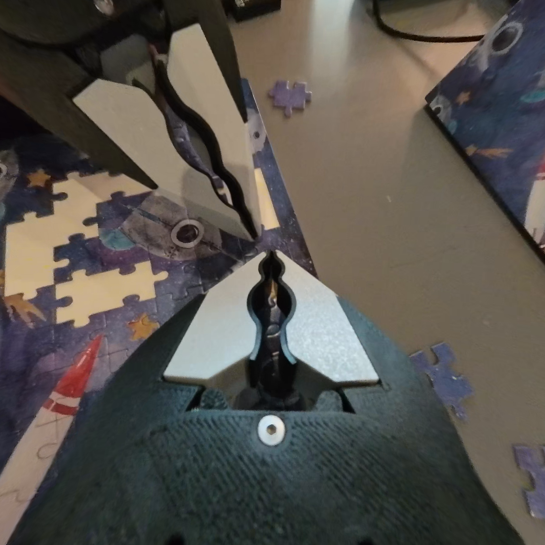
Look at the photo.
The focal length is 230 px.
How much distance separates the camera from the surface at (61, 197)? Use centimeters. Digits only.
16.9
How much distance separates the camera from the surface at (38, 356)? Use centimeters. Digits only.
13.8
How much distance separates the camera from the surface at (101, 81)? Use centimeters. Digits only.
9.0
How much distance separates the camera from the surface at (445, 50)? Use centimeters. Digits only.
22.4
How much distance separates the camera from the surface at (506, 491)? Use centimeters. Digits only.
12.4
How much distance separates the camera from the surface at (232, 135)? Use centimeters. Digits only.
12.0
